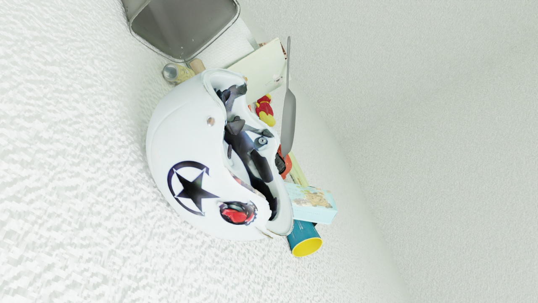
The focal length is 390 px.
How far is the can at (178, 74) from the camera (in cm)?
80.9
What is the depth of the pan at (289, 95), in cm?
106.5
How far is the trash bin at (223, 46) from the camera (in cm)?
97.4
